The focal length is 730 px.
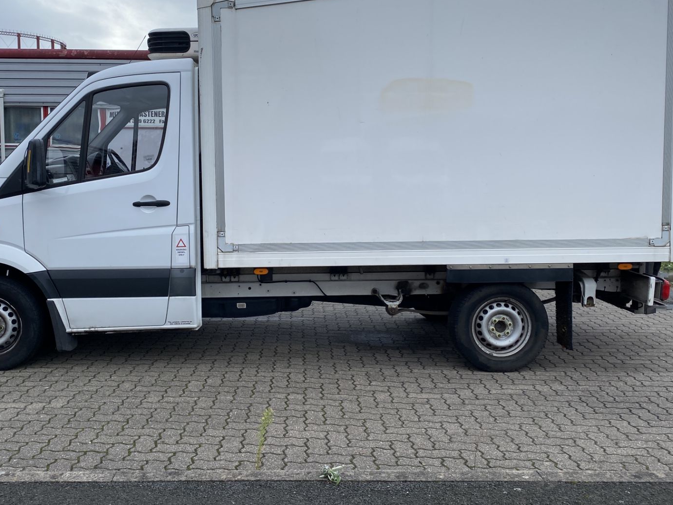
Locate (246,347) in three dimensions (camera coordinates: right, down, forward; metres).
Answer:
(-0.84, 0.88, 6.75)

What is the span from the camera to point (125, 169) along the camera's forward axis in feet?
18.1

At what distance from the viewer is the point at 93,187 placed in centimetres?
549

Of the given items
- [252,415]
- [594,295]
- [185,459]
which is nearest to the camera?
[185,459]

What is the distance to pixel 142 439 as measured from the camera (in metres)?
4.45

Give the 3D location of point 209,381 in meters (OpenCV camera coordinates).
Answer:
(-1.00, 1.01, 5.68)

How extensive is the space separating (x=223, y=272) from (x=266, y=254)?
1.74ft

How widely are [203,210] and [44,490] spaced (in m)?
2.42

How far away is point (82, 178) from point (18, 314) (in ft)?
3.94

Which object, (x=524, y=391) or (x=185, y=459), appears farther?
(x=524, y=391)

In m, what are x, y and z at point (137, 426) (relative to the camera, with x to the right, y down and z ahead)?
(-1.28, 1.12, 4.67)

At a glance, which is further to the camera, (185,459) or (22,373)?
(22,373)

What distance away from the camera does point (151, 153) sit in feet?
18.1

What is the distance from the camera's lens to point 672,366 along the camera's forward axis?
638 cm

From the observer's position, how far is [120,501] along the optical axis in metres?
3.56

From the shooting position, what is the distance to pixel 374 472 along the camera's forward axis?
154 inches

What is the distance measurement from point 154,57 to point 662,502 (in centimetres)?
465

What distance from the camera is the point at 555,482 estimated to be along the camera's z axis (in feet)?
12.8

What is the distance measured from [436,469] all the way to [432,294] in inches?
86.4

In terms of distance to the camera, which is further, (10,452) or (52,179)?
(52,179)

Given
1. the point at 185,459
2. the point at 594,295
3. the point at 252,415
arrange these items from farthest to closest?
the point at 594,295 → the point at 252,415 → the point at 185,459

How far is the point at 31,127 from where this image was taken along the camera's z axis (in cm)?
1664

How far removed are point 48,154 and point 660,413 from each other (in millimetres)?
4828
